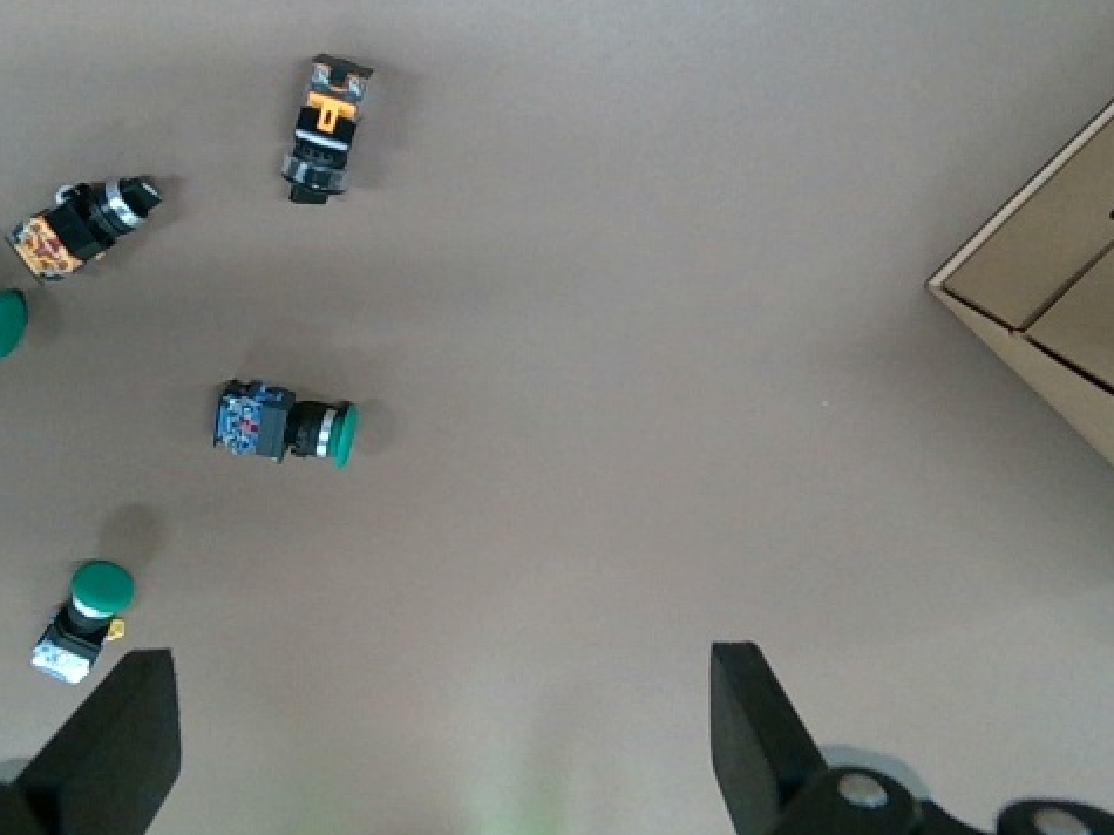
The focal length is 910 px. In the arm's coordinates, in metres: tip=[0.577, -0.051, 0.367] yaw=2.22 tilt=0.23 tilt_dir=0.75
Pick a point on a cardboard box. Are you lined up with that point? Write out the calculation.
Cardboard box: pixel (1105, 280)
Going straight down, the gripper lands at: (463, 216)
Gap right in the picture ≈ 0.304 m
Gap up in the picture ≈ -0.012 m
Picture right, in the arm's axes = (cos(yaw), sin(yaw)) = (cos(2.22), sin(2.22)) = (-0.605, 0.797)
Picture up, in the arm's axes = (-sin(yaw), cos(yaw)) = (-0.797, -0.605)
Move = gap right × picture right + gap up × picture up = 0.304 × (-0.605, 0.797) + (-0.012) × (-0.797, -0.605) = (-0.174, 0.250) m
Target = tip + move = (0.577, -0.051) + (-0.174, 0.250) = (0.403, 0.199) m
Distance to move = √((-0.174)² + 0.250²) = 0.305 m
Lined up (within 0.02 m)? 0.305 ≥ 0.02, so no
